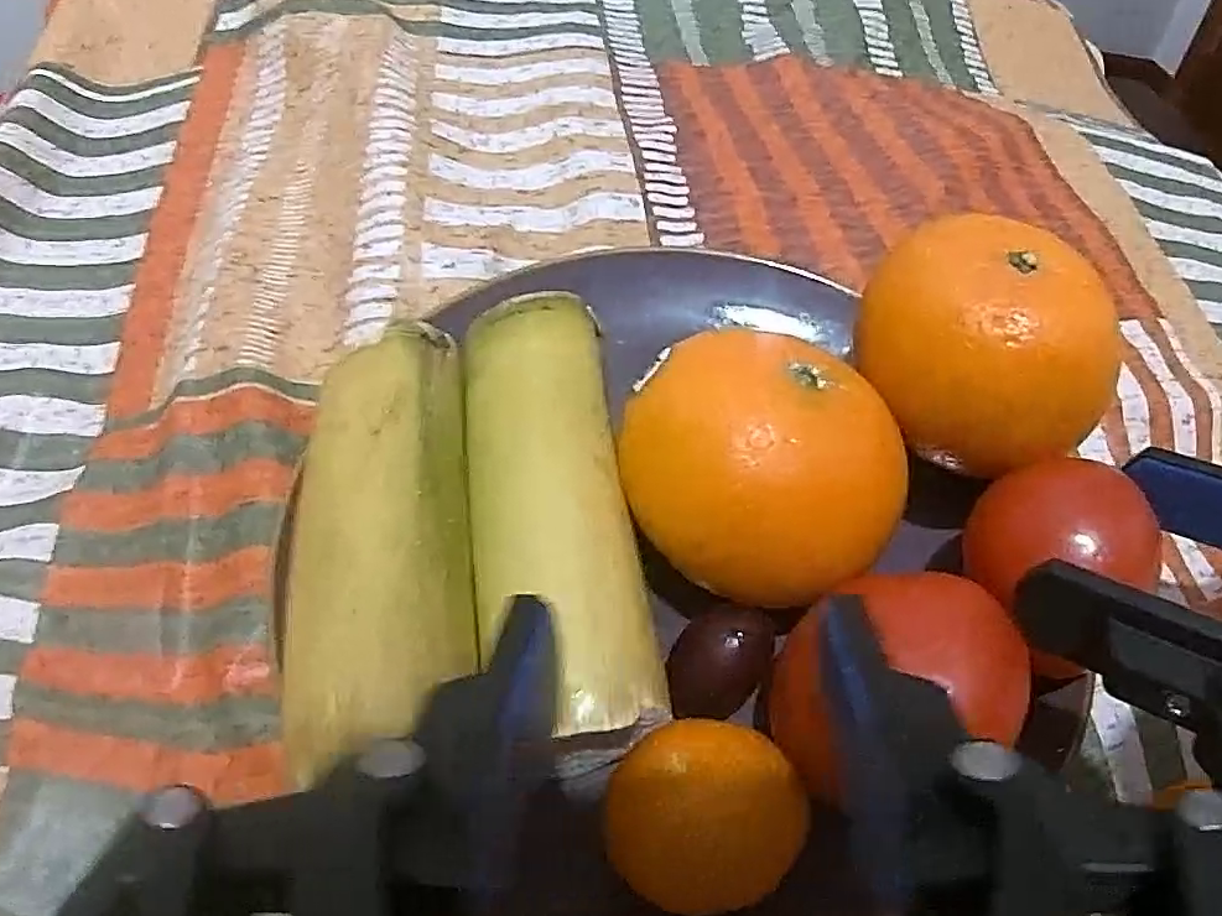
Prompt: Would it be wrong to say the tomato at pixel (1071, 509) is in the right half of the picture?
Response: no

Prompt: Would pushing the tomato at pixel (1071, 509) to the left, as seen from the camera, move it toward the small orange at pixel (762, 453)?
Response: yes

